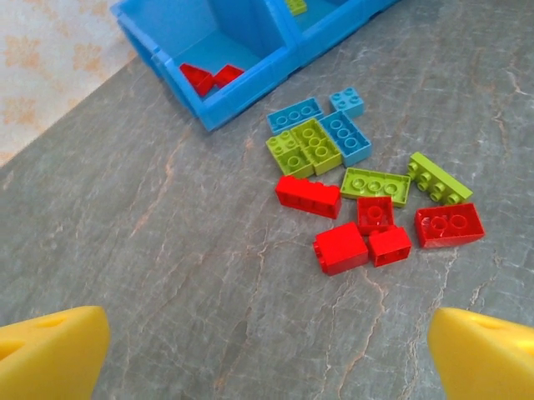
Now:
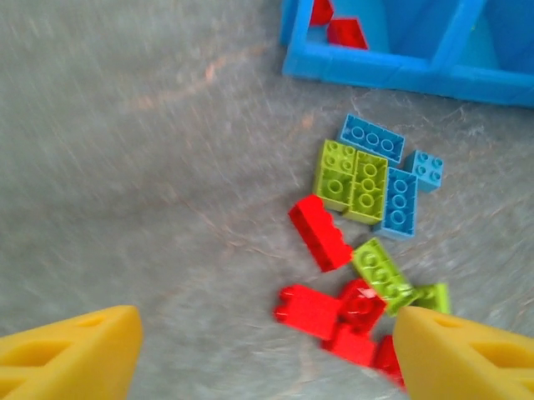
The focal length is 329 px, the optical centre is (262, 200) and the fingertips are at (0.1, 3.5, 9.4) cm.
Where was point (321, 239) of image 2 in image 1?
[311, 198]
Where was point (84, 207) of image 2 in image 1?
[151, 309]
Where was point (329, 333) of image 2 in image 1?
[364, 246]
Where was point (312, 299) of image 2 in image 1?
[334, 235]
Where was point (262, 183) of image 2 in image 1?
[250, 202]
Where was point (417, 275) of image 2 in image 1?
[403, 164]
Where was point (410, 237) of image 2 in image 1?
[371, 146]
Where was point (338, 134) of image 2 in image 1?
[271, 132]
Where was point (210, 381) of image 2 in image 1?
[318, 350]
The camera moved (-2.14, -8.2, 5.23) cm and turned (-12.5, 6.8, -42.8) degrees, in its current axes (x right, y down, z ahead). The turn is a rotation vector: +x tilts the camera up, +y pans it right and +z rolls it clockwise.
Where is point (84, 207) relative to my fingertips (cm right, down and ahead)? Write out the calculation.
In image 1: (151, 309)
Lens distortion: small
Corrected for the turn = (151, 309) rotated by (12.5, -6.8, 42.8) degrees = (90, 123)
Shift in y = 123 − 207 = -84 px
Pixels from centre = 123 − 200 = -77 px
Depth = (focal length × move down − pixels from centre × move ahead) ÷ shift = (329 × (-8.2) − (-77) × 5.23) ÷ (-84) = (-2697.8 − (-402.71)) ÷ (-84) = -2295.09 ÷ (-84) = 27.3 cm
Right of the camera ≈ -14.9 cm
Down from the camera ≈ 0.6 cm
From the fingertips = (right, down, depth) − fingertips = (-14.9, 0.6, 27.3) − (0.1, 3.5, 9.4) = (-15.0, -2.9, 17.9) cm
Between the fingers? no
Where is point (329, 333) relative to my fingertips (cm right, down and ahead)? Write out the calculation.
In image 1: (364, 246)
Lens distortion: small
Corrected for the turn = (364, 246) rotated by (12.5, -6.8, 42.8) degrees = (294, 221)
Shift in y = 221 − 333 = -112 px
Pixels from centre = 221 − 200 = 21 px
Depth = (focal length × move down − pixels from centre × move ahead) ÷ shift = (329 × (-8.2) − 21 × 5.23) ÷ (-112) = (-2697.8 − 109.83) ÷ (-112) = -2807.63 ÷ (-112) = 25.1 cm
Right of the camera = (x − centre x) × depth ÷ focal length = (329 − 262) × 25.1 ÷ 329 = 5.1 cm
Down from the camera = (y − centre y) × depth ÷ focal length = (333 − 200) × 25.1 ÷ 329 = 10.1 cm
From the fingertips = (right, down, depth) − fingertips = (5.1, 10.1, 25.1) − (0.1, 3.5, 9.4) = (5.0, 6.6, 15.7) cm
Between the fingers? no
